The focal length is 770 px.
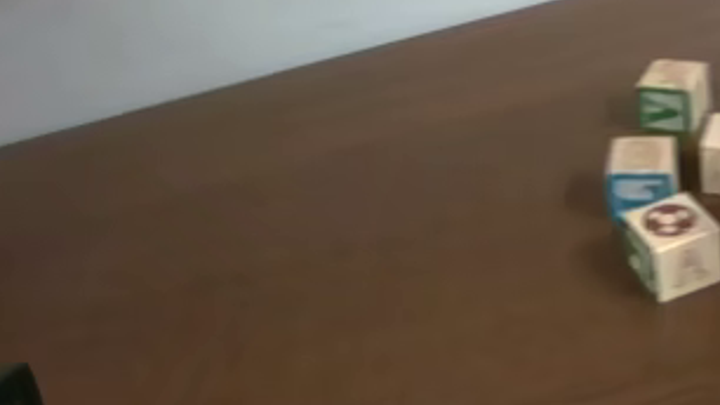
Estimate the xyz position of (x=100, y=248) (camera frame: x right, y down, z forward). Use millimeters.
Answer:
(-160, 27, 494)

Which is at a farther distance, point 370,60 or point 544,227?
point 370,60

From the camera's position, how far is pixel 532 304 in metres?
0.344

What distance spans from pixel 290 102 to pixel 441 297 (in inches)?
10.47

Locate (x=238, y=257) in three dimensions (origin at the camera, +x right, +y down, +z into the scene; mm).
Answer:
(-66, 30, 440)

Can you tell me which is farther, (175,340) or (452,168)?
(452,168)

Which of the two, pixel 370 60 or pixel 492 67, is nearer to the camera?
pixel 492 67

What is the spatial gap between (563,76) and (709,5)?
5.18 inches

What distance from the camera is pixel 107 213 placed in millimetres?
528

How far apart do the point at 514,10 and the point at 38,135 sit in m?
0.416

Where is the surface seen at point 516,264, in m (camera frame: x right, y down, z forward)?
(0.076, 0.030, 0.369)

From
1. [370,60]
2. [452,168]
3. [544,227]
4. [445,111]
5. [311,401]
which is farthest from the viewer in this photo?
[370,60]

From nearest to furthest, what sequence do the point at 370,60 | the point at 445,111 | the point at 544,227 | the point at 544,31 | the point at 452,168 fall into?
1. the point at 544,227
2. the point at 452,168
3. the point at 445,111
4. the point at 544,31
5. the point at 370,60

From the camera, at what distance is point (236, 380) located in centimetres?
36.3

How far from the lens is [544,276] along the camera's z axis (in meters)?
0.355

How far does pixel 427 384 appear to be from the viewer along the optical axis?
32.7 cm

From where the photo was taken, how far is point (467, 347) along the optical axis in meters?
0.337

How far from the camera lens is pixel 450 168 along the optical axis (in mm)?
451

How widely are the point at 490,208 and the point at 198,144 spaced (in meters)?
0.252

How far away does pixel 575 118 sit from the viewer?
0.455 meters

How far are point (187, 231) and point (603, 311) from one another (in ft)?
0.853

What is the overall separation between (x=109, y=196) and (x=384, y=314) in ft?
0.859

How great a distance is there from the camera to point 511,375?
31.6 cm
